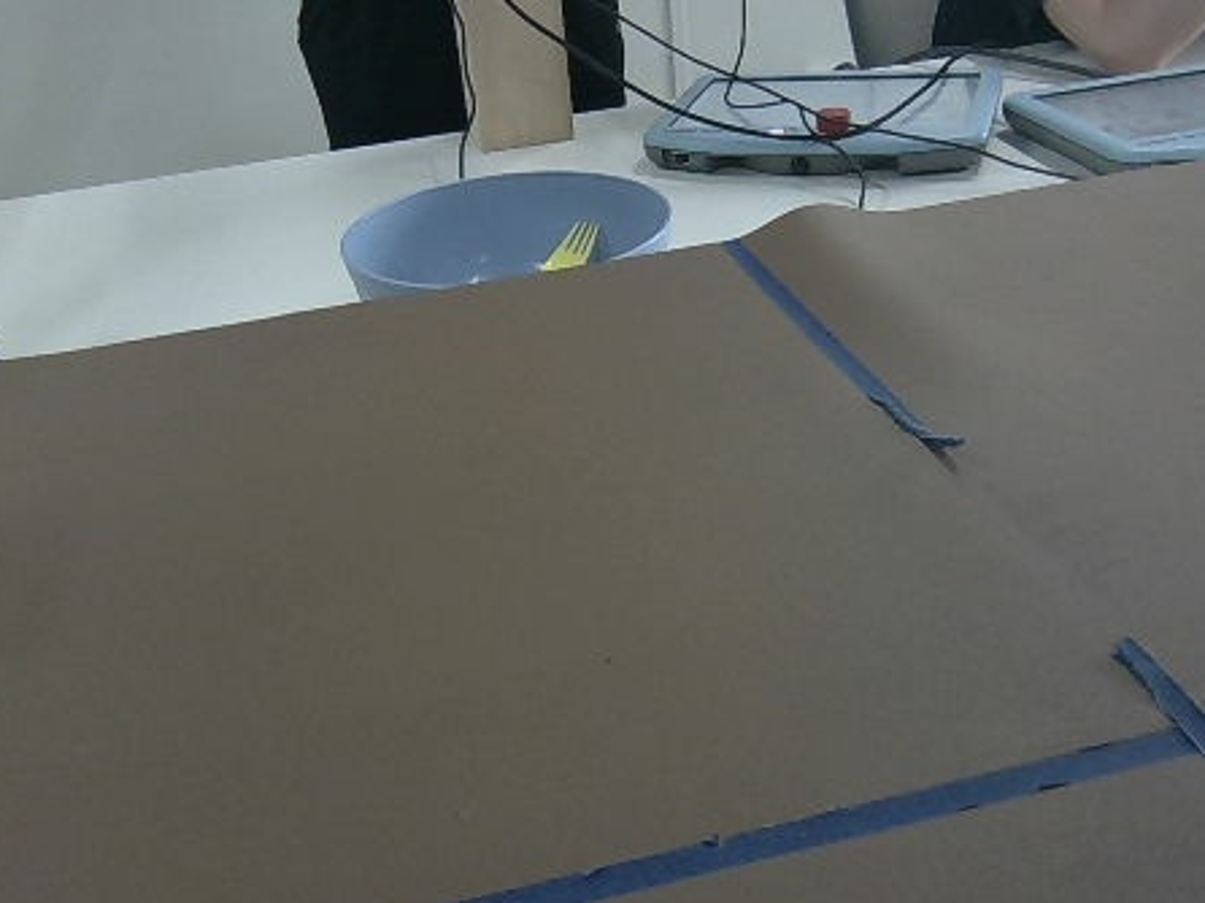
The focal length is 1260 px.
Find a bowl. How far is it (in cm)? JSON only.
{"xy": [471, 231], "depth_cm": 80.8}
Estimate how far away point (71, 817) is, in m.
0.341
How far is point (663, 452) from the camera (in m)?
0.481
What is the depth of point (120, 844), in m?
0.331
